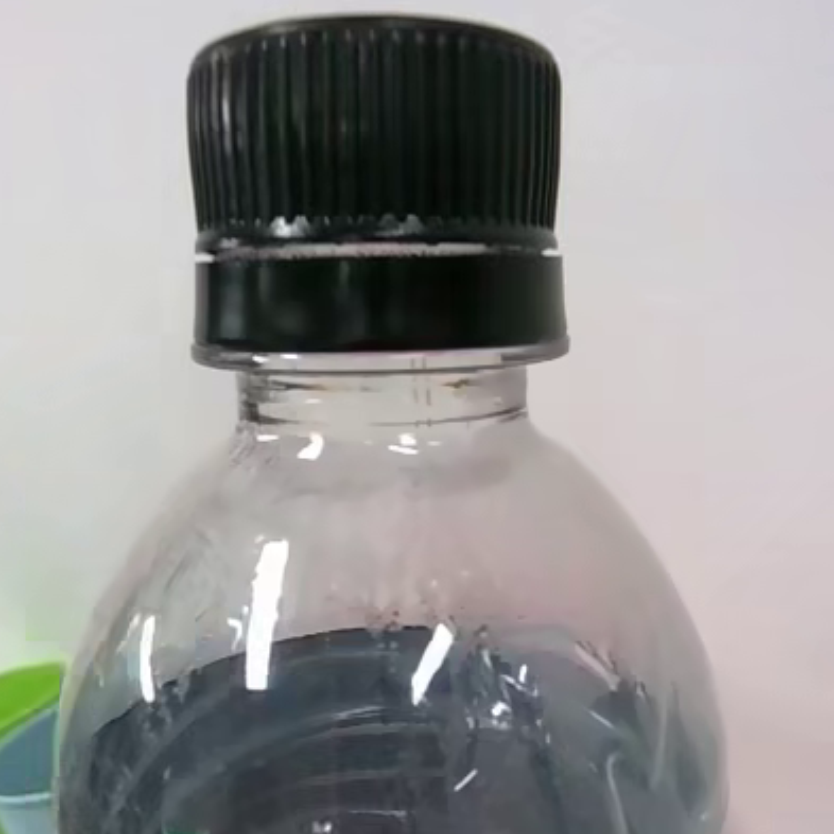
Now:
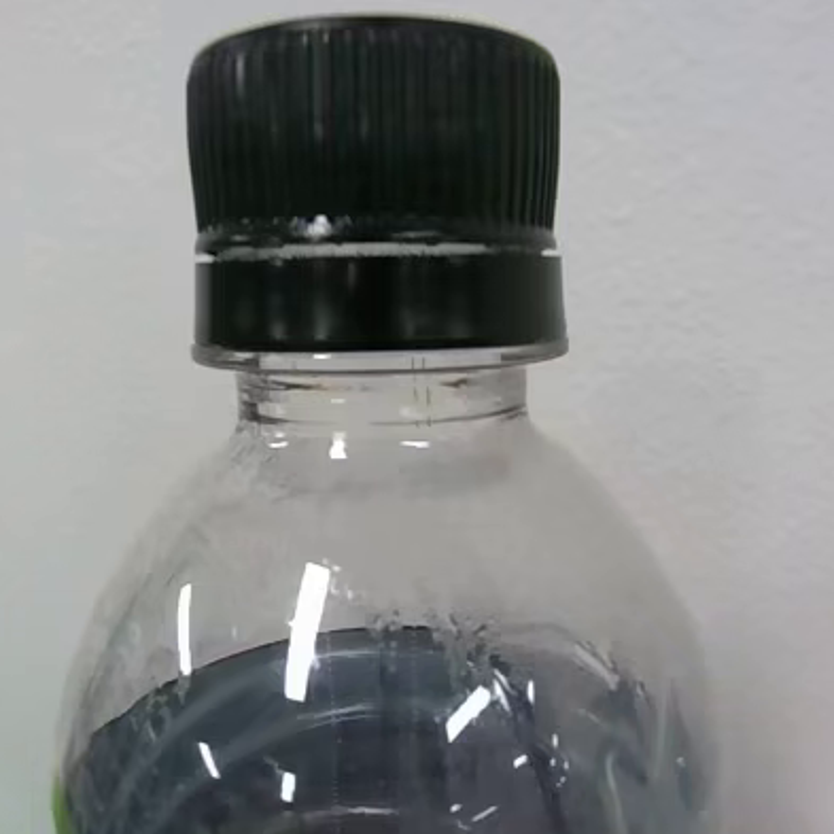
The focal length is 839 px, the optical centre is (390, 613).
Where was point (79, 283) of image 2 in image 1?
[171, 293]
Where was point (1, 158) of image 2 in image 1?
[124, 242]
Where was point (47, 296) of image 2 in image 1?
[156, 304]
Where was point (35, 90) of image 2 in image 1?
[137, 205]
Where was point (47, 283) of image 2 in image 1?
[155, 298]
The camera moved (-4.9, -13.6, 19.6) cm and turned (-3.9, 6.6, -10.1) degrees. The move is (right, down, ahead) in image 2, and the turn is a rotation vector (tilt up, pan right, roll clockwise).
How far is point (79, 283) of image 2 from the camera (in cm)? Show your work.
Match in image 1: (171, 293)
Lens distortion: small
Without the rotation = (171, 293) rotated by (3.9, -6.6, 10.1) degrees = (126, 168)
Disparity in y = 168 - 283 = -115 px
Pixels from centre = 168 - 613 = -445 px
Depth = (focal length × move down - pixels from centre × move ahead) / disparity = (839 × (-13.6) - (-445) × 19.6) / (-115) = (-11410.4 - (-8722)) / (-115) = -2688.4 / (-115) = 23.4 cm
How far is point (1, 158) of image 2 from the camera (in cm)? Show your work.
Match in image 1: (124, 242)
Lens distortion: too large to triangulate
Estimated depth ≈ 22.7 cm
